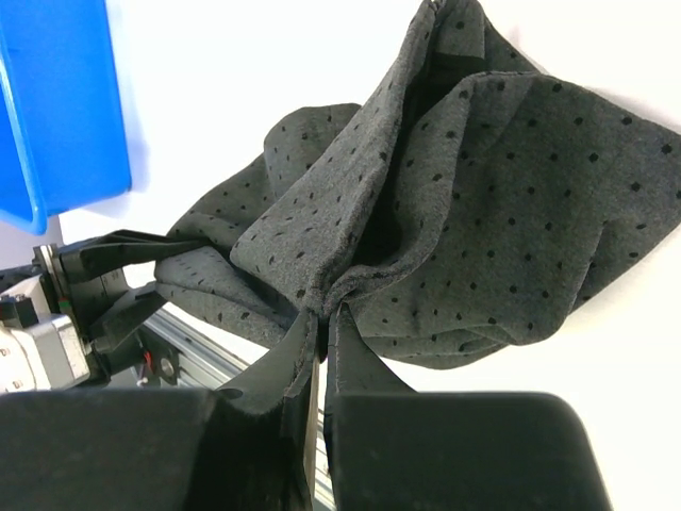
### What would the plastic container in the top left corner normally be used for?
Holding or carrying things

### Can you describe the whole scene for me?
A black gripper in the foreground is pinching a bunched-up dark cloth with a spotted pattern over a white surface. Another robot gripper on the left seems to be holding the cloth too. Part of a bright blue plastic container shows in the top left corner.

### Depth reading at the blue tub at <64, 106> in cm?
46.6 cm

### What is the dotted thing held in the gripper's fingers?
It is a crumpled piece of dark grey fabric, possibly a garment, with small black dots.

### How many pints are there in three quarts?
There are six pints in three quarts.

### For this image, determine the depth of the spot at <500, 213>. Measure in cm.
24.6 cm

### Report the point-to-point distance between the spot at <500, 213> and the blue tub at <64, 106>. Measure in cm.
48.3 cm

